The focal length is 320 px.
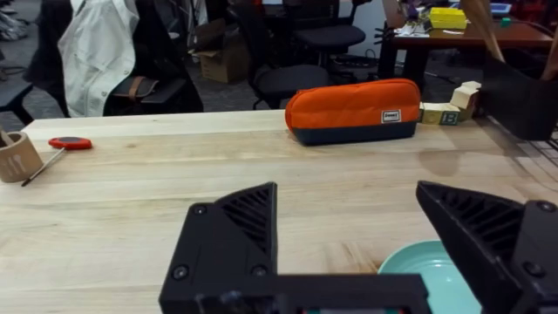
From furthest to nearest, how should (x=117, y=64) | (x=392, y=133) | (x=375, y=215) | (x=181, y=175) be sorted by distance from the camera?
1. (x=117, y=64)
2. (x=392, y=133)
3. (x=181, y=175)
4. (x=375, y=215)

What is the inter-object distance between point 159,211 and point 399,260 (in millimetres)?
308

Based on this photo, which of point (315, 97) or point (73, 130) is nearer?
point (315, 97)

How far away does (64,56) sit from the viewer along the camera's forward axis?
4.002 feet

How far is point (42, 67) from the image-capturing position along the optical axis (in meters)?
1.27

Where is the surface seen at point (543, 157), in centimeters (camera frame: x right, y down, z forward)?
(42.4, -0.4, 50.3)

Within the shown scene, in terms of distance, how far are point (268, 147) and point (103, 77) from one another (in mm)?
966

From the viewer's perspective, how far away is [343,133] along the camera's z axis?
547mm

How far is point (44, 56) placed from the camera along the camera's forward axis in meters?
1.25

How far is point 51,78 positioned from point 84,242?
1.22m

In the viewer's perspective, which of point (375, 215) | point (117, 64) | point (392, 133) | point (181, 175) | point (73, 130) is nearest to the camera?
point (375, 215)

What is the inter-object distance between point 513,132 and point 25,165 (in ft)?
2.55

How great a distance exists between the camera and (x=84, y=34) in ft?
3.85

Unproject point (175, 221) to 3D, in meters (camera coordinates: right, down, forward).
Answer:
(-0.133, 0.080, 0.418)

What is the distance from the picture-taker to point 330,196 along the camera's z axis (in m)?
0.45

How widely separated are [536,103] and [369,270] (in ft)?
1.16

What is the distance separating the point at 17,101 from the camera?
122.5cm

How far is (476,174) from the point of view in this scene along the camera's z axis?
0.48m

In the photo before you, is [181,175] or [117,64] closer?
[181,175]

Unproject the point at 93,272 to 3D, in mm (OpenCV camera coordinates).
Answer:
(-206, 127, 358)

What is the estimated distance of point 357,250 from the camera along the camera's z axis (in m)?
0.37

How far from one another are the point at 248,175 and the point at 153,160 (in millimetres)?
171
